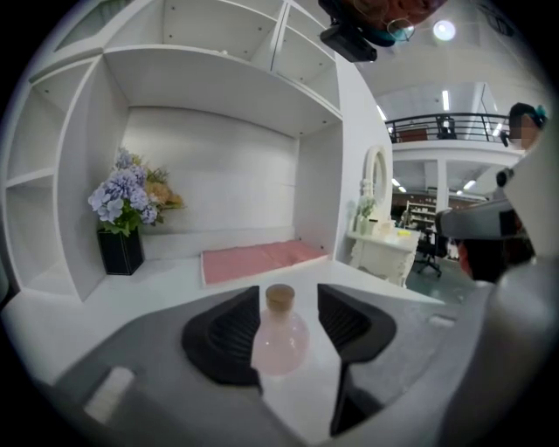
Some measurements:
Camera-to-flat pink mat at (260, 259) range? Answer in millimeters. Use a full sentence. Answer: The distance between the camera and the flat pink mat at (260, 259) comes out to 397 mm.
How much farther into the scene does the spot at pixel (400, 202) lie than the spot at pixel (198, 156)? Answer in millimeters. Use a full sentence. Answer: The camera's distance to the spot at pixel (400, 202) is greater than its distance to the spot at pixel (198, 156) by 4698 mm.
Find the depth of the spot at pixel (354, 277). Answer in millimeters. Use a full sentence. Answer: The estimated depth of the spot at pixel (354, 277) from the camera is 343 mm.
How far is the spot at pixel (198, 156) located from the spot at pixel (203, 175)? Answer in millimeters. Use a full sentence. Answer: Going straight from the spot at pixel (198, 156) to the spot at pixel (203, 175) covers 67 mm.
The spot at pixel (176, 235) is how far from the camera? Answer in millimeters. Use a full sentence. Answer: The camera is separated from the spot at pixel (176, 235) by 352 mm.
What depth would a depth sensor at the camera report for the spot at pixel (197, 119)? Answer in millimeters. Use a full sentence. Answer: The camera sees the spot at pixel (197, 119) at a depth of 328 mm.
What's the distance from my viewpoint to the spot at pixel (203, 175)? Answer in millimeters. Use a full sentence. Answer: The z-distance from the camera to the spot at pixel (203, 175) is 384 mm.
